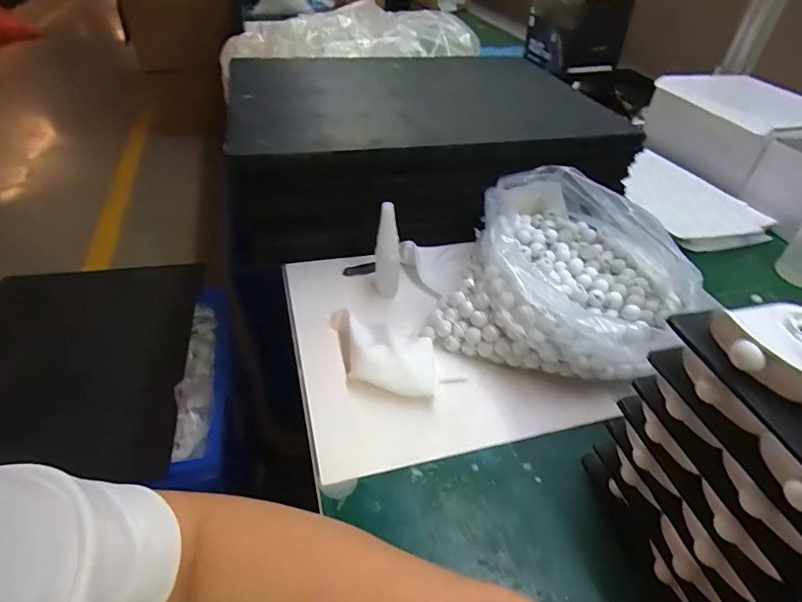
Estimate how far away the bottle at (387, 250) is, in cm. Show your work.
Edges: (387, 201), (387, 298)
Real size ≈ 10.4 cm
Apparent size = 298 − 201 = 97 px
Focal length ≈ 470 px
Distance = focal length × real size ÷ apparent size = 470 × 10.4 ÷ 97 = 50.4 cm
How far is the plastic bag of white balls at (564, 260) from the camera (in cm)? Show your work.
Edges: (484, 197), (703, 297)
Real size ≈ 24.7 cm
Apparent size = √((703 − 484)² + (297 − 197)²) = 241 px
Distance = focal length × real size ÷ apparent size = 470 × 24.7 ÷ 241 = 48.2 cm
